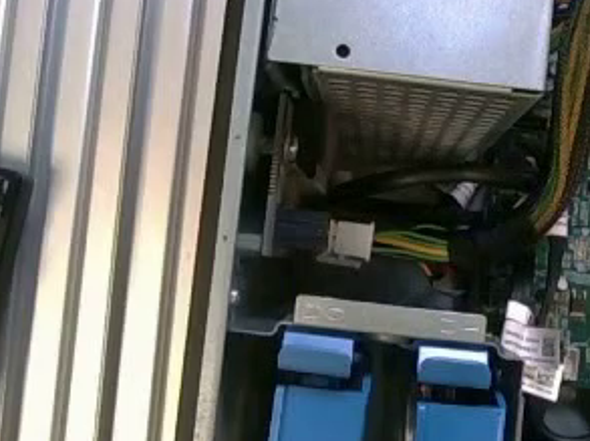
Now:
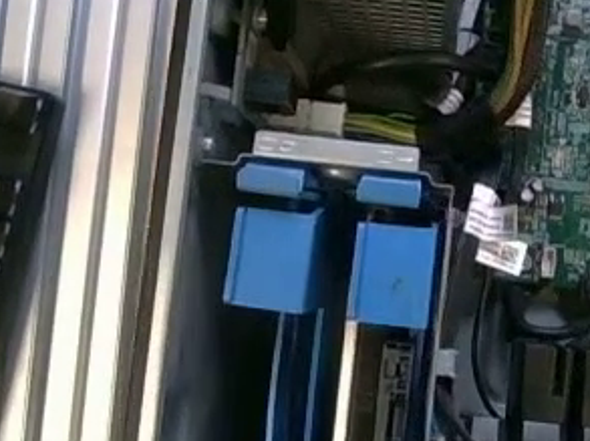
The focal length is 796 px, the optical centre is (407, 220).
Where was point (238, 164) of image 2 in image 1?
[276, 333]
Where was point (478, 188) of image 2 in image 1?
[512, 306]
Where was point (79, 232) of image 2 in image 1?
[49, 324]
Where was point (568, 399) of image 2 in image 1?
out of view
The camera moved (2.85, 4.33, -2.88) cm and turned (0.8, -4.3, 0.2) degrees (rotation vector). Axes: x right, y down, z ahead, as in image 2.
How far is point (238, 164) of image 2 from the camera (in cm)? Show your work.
Match in image 1: (276, 333)
Lens distortion: small
With the camera's turn undone = (276, 333) rotated by (-0.8, 4.3, -0.2) degrees = (337, 344)
Parallax in y = 344 - 164 = 180 px
Pixels from centre = 344 - 220 = 124 px
Depth = (focal length · move down - pixels from centre · move ahead) / parallax = (796 · 4.33 - 124 · (-2.88)) / 180 = (3446.68 - (-357.12)) / 180 = 3803.8 / 180 = 21.1 cm
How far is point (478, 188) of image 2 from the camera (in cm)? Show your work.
Match in image 1: (512, 306)
Lens distortion: small
With the camera's turn undone = (512, 306) rotated by (-0.8, 4.3, -0.2) degrees = (574, 318)
Parallax in y = 318 - 188 = 130 px
Pixels from centre = 318 - 220 = 98 px
Depth = (focal length · move down - pixels from centre · move ahead) / parallax = (796 · 4.33 - 98 · (-2.88)) / 130 = (3446.68 - (-282.24)) / 130 = 3728.92 / 130 = 28.7 cm
